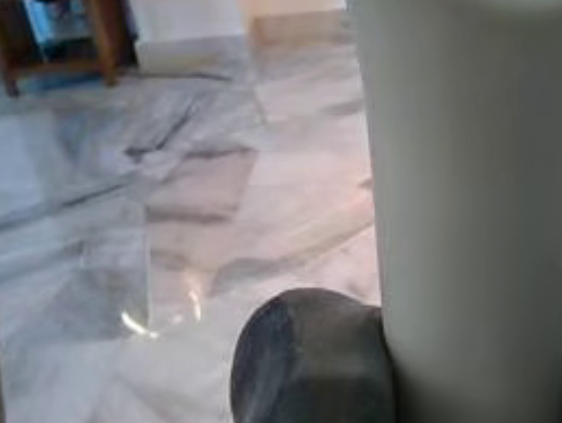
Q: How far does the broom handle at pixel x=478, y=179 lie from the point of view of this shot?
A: ~71 mm
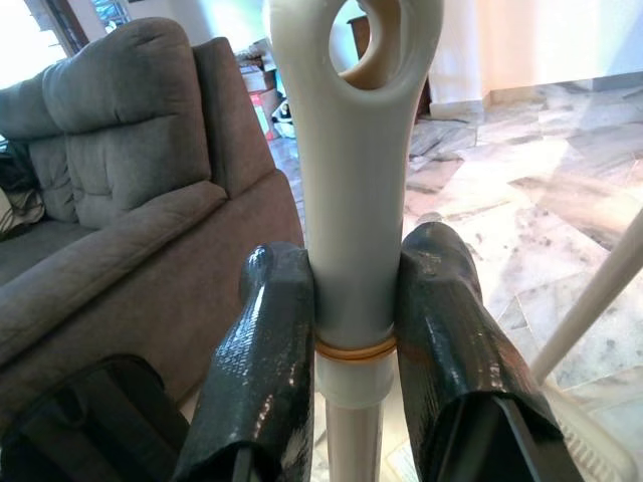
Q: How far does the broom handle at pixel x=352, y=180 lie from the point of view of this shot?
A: ~72 mm
